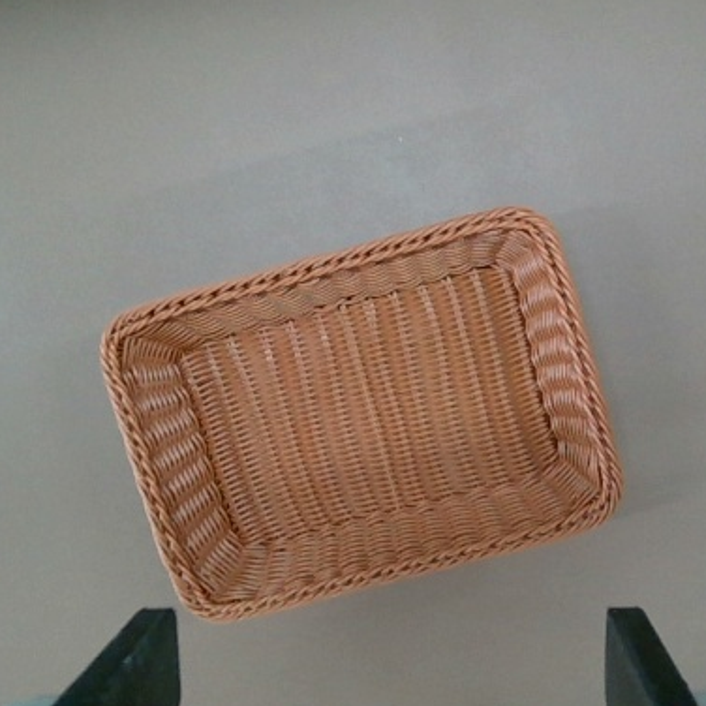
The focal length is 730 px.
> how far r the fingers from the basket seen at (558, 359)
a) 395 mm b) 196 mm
a)
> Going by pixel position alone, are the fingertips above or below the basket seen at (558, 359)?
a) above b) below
b)
